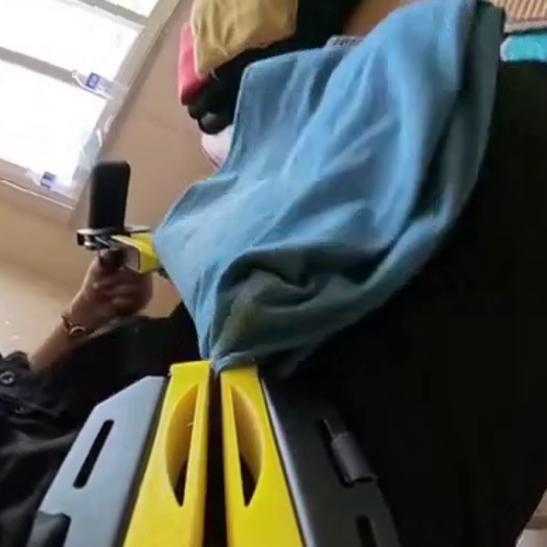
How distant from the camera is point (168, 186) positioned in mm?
1698

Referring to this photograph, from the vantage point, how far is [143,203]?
66.29 inches

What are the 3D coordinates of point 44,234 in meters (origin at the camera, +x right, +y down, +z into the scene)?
(-0.983, -0.213, 1.569)

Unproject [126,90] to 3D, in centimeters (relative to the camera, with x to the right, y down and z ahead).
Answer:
(-59.1, -81.0, 157.9)

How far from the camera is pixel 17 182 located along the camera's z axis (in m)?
1.574

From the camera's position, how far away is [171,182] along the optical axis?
169.7 cm

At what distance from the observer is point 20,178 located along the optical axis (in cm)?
157.3

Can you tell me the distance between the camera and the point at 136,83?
5.105 feet

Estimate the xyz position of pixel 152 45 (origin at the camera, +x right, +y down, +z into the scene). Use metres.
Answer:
(-0.462, -0.989, 1.537)

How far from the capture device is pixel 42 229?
1.562 m

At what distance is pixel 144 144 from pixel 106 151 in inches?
6.39

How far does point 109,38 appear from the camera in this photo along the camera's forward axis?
1630mm

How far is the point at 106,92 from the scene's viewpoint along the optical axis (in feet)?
5.250
